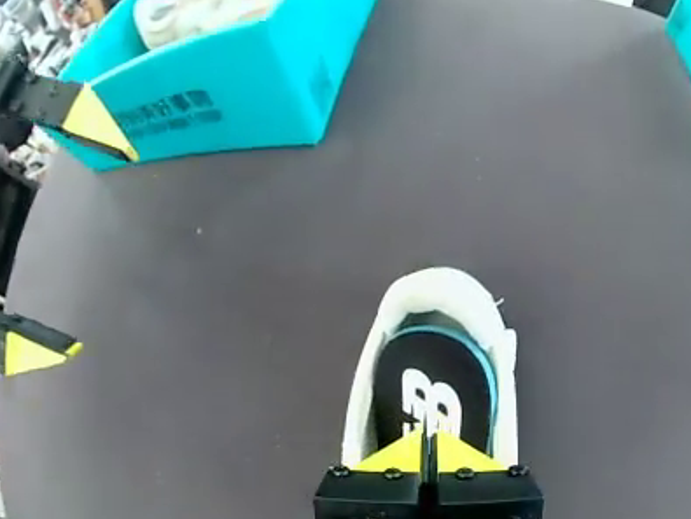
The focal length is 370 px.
**I need the actual distance from the surface at (x=300, y=2) to the surface at (x=312, y=348), not the on-screen one.**
26.2 centimeters.

**Can you tell if the surface at (x=352, y=88) is closer to the camera than the surface at (x=230, y=474)? Return a boolean.**
False

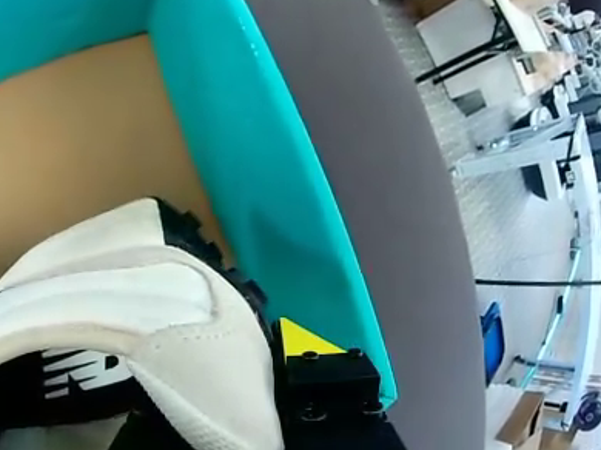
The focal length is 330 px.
**I need the actual distance from the surface at (x=110, y=341) to the surface at (x=250, y=410), not the on-screen one.**
3.6 centimeters.

**Can you tell if the surface at (x=60, y=99) is closer to the camera than the surface at (x=250, y=410)? Return a boolean.**
False

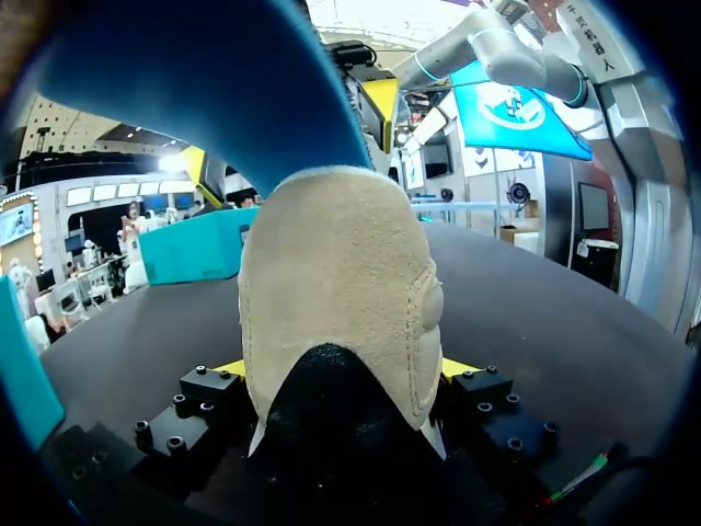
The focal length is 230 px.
**I need the actual distance from the surface at (x=159, y=184) to the surface at (x=544, y=254), not the on-screen one.**
746.9 centimeters.

**Can you tell if the surface at (x=159, y=184) is closer to the camera than the surface at (x=162, y=350)? Return a boolean.**
False

